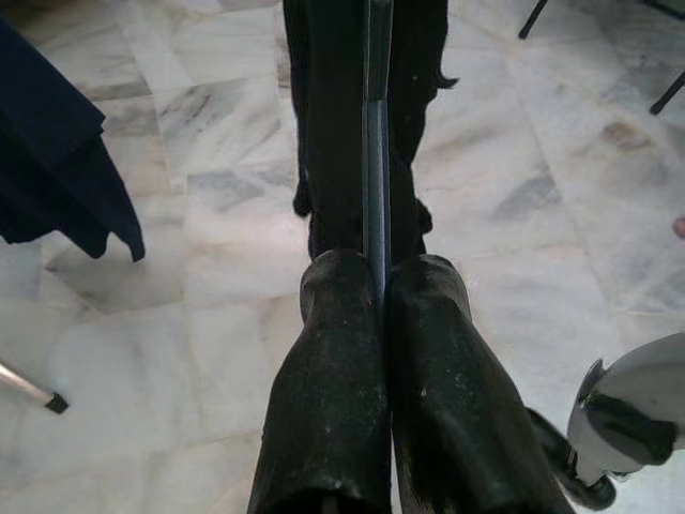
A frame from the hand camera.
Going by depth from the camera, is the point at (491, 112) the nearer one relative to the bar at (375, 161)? No
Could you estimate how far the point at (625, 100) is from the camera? Approximately 108.8 cm
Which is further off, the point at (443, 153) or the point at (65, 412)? The point at (443, 153)
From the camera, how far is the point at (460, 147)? Approximately 103.5 cm
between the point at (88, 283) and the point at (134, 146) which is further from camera The point at (134, 146)
